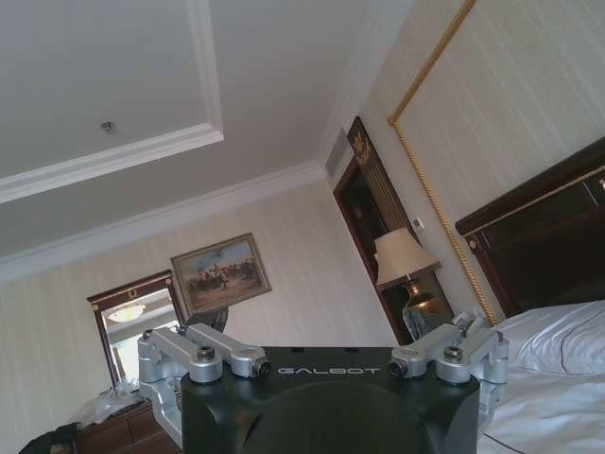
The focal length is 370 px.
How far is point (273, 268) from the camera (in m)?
3.641
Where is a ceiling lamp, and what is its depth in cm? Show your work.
Location: (130, 312)
Edges: (112, 319), (144, 309)
Size in the image = √((144 − 112)² + (319 − 309)²) = 34 px
True size ≈ 28.8 cm
Depth = focal length × true size ÷ size in the image = 370 × 28.8 ÷ 34 = 313.4 cm
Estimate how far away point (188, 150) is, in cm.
282.8
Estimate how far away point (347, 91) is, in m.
2.785
